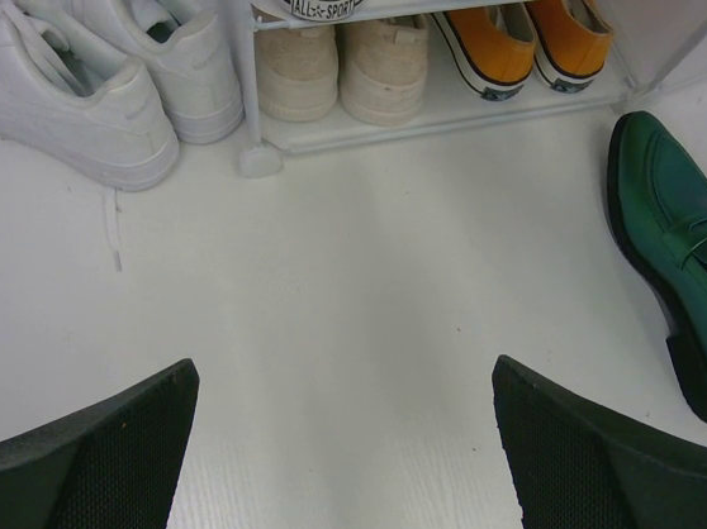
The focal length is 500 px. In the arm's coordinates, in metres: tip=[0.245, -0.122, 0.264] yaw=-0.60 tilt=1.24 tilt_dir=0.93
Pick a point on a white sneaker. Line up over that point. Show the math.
White sneaker: pixel (178, 37)
Where the gripper would land: (306, 442)
Gap right in the picture ≈ -0.106 m
Gap up in the picture ≈ 0.272 m
Picture right, in the arm's axes = (cos(yaw), sin(yaw)) = (cos(-0.60), sin(-0.60)) = (0.825, -0.565)
Picture up, in the arm's axes = (-sin(yaw), cos(yaw)) = (0.565, 0.825)
Move = gap right × picture right + gap up × picture up = -0.106 × (0.825, -0.565) + 0.272 × (0.565, 0.825) = (0.066, 0.284) m
Target = tip + move = (0.245, -0.122) + (0.066, 0.284) = (0.311, 0.162) m
Length of the move = √(0.066² + 0.284²) = 0.292 m
Lined up to begin with (within 0.02 m)? 0.292 ≥ 0.02, so no
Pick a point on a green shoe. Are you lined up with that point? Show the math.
Green shoe: pixel (675, 230)
Where the gripper would land: (306, 442)
Gap right in the picture ≈ 0.303 m
Gap up in the picture ≈ 0.170 m
Picture right, in the arm's axes = (cos(yaw), sin(yaw)) = (cos(-0.60), sin(-0.60)) = (0.825, -0.565)
Picture up, in the arm's axes = (-sin(yaw), cos(yaw)) = (0.565, 0.825)
Move = gap right × picture right + gap up × picture up = 0.303 × (0.825, -0.565) + 0.170 × (0.565, 0.825) = (0.346, -0.031) m
Target = tip + move = (0.245, -0.122) + (0.346, -0.031) = (0.591, -0.153) m
Length of the move = √(0.346² + (-0.031)²) = 0.347 m
Lined up (within 0.02 m)? 0.347 ≥ 0.02, so no
